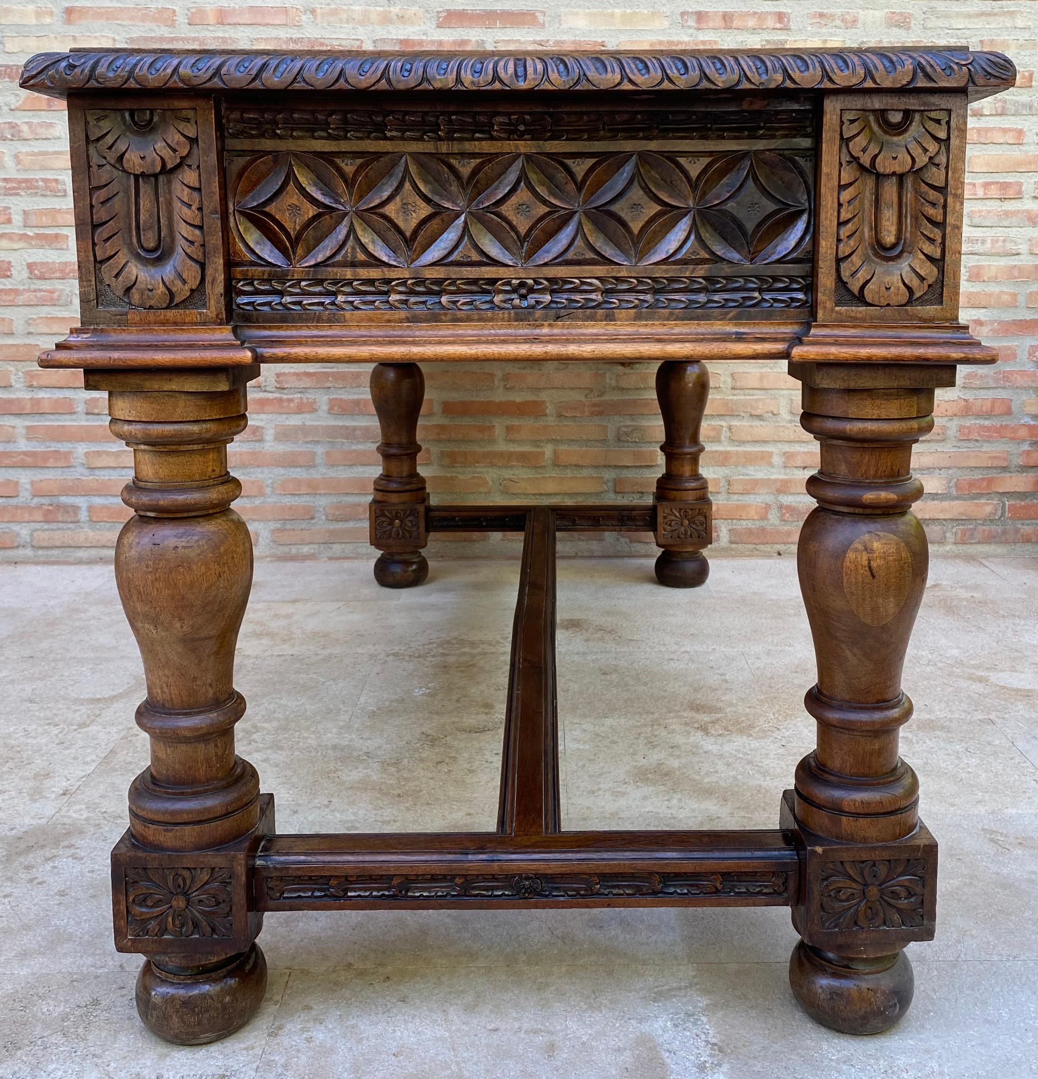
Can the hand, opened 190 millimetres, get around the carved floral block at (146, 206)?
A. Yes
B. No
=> A. Yes
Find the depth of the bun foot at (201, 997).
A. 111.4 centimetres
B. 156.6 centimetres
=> B. 156.6 centimetres
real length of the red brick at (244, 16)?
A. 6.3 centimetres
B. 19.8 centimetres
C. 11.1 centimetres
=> B. 19.8 centimetres
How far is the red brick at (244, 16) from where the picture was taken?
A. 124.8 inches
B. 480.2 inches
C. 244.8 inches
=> A. 124.8 inches
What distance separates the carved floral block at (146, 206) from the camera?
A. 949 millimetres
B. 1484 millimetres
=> B. 1484 millimetres
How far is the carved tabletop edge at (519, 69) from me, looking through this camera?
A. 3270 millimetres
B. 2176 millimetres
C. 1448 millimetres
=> C. 1448 millimetres
